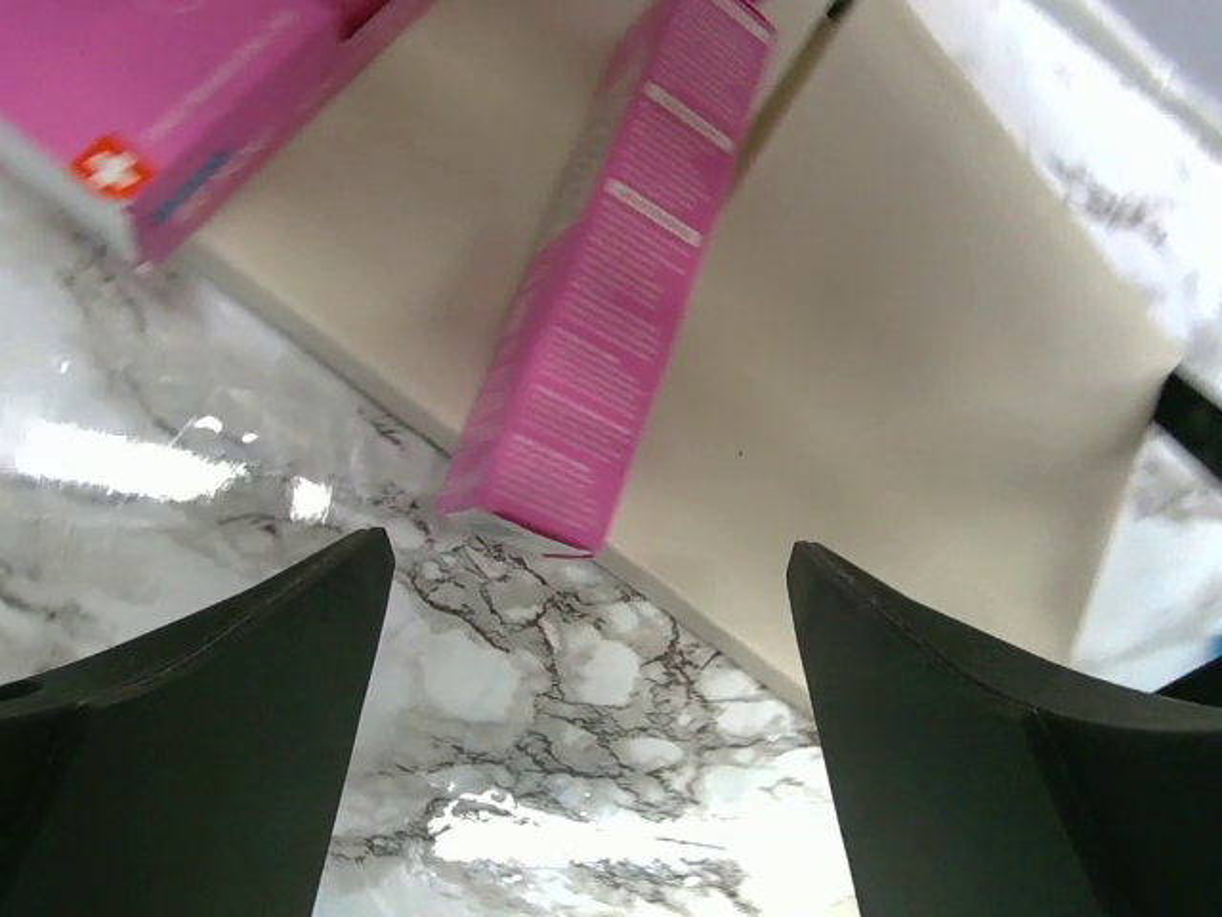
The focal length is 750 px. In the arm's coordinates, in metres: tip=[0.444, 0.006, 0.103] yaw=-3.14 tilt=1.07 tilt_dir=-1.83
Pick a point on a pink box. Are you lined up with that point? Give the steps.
Pink box: at (558, 419)
Spot straight below the gripper: (476, 564)
Error right in the image ≈ 0.000 m
Error up in the image ≈ 0.032 m
Image right, in the arm's axes = (cos(yaw), sin(yaw)) = (cos(-3.14), sin(-3.14)) = (-1.000, -0.002)
Image up, in the arm's axes = (-sin(yaw), cos(yaw)) = (0.002, -1.000)
Move = error right × image right + error up × image up = 0.000 × (-1.000, -0.002) + 0.032 × (0.002, -1.000) = (0.000, -0.032) m
Target = tip + move = (0.444, 0.006) + (0.000, -0.032) = (0.444, -0.026) m
Distance to move = √(0.000² + (-0.032)²) = 0.032 m
Lined up (within 0.02 m)? 0.032 ≥ 0.02, so no
